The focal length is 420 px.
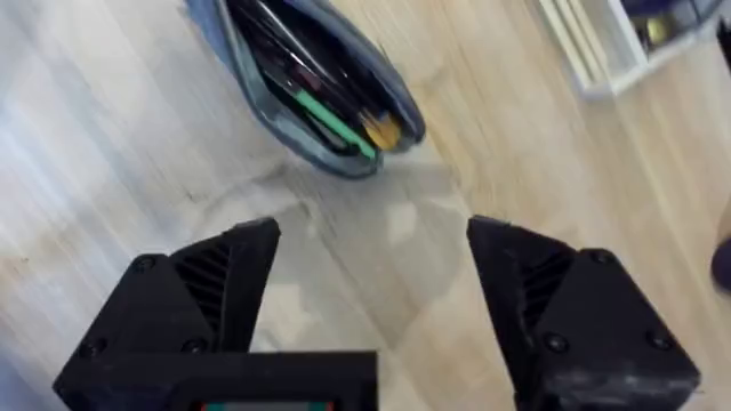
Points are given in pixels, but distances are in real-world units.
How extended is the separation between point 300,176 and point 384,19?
15.7cm

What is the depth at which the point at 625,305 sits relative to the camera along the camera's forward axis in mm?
119

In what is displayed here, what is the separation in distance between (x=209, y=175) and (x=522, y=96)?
29.6 centimetres

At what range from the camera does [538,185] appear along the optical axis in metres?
0.41

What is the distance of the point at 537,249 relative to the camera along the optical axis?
15.0 centimetres

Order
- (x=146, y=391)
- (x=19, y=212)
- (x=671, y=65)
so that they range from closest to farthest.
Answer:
(x=146, y=391) → (x=19, y=212) → (x=671, y=65)

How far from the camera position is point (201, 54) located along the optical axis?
347 millimetres

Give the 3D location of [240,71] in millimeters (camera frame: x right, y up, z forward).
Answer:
(-85, 84, 273)

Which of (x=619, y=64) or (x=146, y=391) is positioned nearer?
(x=146, y=391)

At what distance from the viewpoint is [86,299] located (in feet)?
1.16

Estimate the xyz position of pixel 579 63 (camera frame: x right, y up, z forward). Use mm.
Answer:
(197, 128, 393)

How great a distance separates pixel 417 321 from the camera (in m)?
0.41

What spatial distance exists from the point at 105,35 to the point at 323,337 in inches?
12.44

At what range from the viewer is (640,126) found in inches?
16.61

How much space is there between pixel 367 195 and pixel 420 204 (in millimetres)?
52

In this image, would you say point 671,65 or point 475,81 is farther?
point 671,65

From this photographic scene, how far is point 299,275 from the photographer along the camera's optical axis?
38.2 cm

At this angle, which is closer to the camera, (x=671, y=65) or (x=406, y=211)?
(x=406, y=211)

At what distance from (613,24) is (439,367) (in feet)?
1.16

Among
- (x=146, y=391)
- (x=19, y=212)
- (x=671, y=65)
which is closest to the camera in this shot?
(x=146, y=391)

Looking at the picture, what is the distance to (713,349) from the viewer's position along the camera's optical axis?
0.47m

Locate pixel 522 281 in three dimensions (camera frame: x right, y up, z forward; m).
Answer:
(0.050, -0.027, 0.138)

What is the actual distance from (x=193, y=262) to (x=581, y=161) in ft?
1.27
